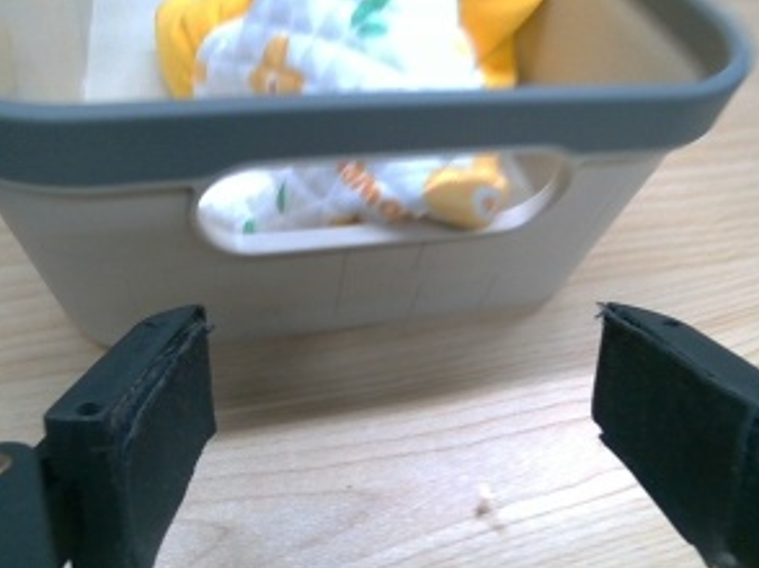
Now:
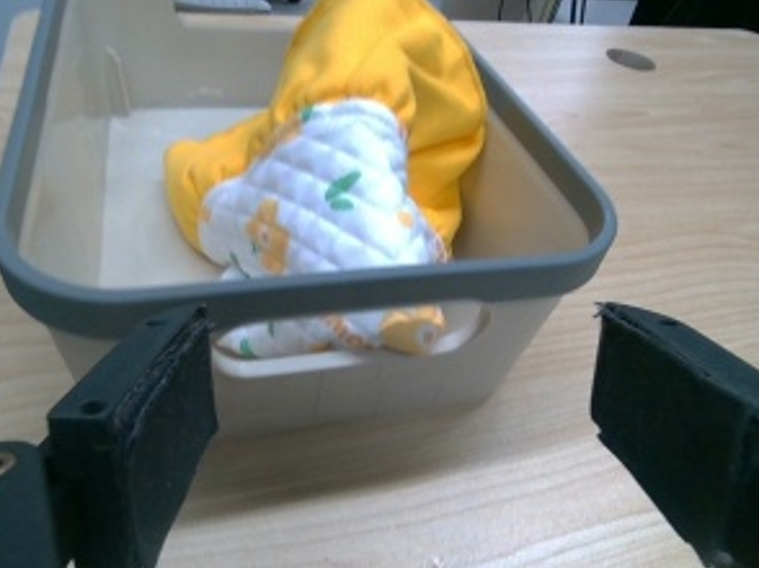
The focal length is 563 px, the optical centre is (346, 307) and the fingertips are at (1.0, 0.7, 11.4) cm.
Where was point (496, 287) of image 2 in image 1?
[584, 131]
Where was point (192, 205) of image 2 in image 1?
[184, 61]
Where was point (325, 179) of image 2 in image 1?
[350, 0]
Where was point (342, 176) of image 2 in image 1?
out of view
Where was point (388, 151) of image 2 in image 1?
out of view
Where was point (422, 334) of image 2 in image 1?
[479, 199]
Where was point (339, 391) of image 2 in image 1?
[367, 281]
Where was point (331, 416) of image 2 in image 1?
[356, 318]
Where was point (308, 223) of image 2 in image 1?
[328, 58]
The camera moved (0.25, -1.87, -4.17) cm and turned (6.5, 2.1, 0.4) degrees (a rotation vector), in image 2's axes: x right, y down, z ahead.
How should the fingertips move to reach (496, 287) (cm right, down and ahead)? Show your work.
Match in image 1: (584, 131)
Lens distortion: small
Corrected for the turn = (584, 131) rotated by (-6.5, -2.1, -0.4) degrees = (553, 199)
Disparity in y = 199 - 287 = -88 px
Pixels from centre = 199 - 307 = -108 px
Depth = (focal length · move down - pixels from centre · move ahead) / disparity = (563 · (-1.87) - (-108) · (-4.17)) / (-88) = (-1052.81 - 450.36) / (-88) = -1503.17 / (-88) = 17.1 cm
Right of the camera = (x - centre x) · depth / focal length = (496 - 346) · 17.1 / 563 = 4.6 cm
Down from the camera = (y - centre y) · depth / focal length = (287 - 307) · 17.1 / 563 = -0.6 cm
Offset = (right, down, depth) - fingertips = (4.6, -0.6, 17.1) - (1.0, 0.7, 11.4) = (3.6, -1.3, 5.7) cm
Would closing now pinch that exact spot? no
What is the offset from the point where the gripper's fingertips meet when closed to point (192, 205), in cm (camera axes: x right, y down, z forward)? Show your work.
Match in image 1: (184, 61)
Lens distortion: small
Corrected for the turn = (184, 61) rotated by (-6.5, -2.1, -0.4) degrees = (167, 133)
Disparity in y = 133 - 205 = -72 px
Pixels from centre = 133 - 307 = -174 px
Depth = (focal length · move down - pixels from centre · move ahead) / disparity = (563 · (-1.87) - (-174) · (-4.17)) / (-72) = (-1052.81 - 725.58) / (-72) = -1778.39 / (-72) = 24.7 cm
Right of the camera = (x - centre x) · depth / focal length = (192 - 346) · 24.7 / 563 = -6.8 cm
Down from the camera = (y - centre y) · depth / focal length = (205 - 307) · 24.7 / 563 = -4.5 cm
Offset = (right, down, depth) - fingertips = (-6.8, -4.5, 24.7) - (1.0, 0.7, 11.4) = (-7.8, -5.2, 13.3) cm
Would closing now pinch that exact spot? no
